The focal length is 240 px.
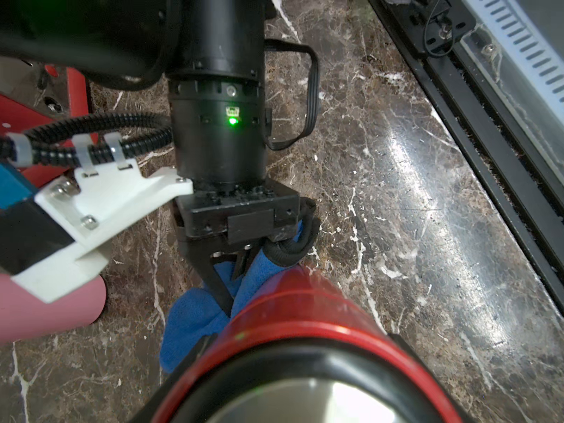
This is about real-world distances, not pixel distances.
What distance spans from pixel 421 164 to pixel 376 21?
193 millimetres

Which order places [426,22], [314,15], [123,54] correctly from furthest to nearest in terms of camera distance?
[314,15] → [426,22] → [123,54]

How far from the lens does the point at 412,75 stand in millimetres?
273

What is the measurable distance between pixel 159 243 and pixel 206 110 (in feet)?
0.817

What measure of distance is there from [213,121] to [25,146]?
83 millimetres

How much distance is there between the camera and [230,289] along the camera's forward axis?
0.636 ft

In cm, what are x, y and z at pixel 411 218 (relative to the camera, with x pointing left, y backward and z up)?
(-14.0, -24.4, -0.7)

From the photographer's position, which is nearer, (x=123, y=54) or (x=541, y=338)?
(x=123, y=54)

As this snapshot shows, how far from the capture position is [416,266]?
9.20 inches

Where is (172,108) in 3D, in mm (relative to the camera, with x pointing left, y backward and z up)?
(60, -138, 54)

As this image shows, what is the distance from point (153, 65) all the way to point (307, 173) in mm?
207

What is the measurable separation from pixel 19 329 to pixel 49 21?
31.8 cm

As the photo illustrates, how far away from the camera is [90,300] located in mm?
313

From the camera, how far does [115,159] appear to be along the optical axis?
13.6 cm

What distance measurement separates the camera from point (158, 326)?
0.303m

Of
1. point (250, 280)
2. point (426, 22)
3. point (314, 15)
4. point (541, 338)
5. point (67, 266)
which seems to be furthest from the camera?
point (314, 15)

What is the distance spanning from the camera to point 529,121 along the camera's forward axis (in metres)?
0.224

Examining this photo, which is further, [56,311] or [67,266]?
[56,311]

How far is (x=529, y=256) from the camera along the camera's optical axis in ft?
0.682

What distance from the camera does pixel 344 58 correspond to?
0.303 m

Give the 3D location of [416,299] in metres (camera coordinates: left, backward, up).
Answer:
(-0.136, -0.228, -0.083)

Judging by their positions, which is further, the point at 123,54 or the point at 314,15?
the point at 314,15

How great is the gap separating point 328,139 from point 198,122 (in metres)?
0.191
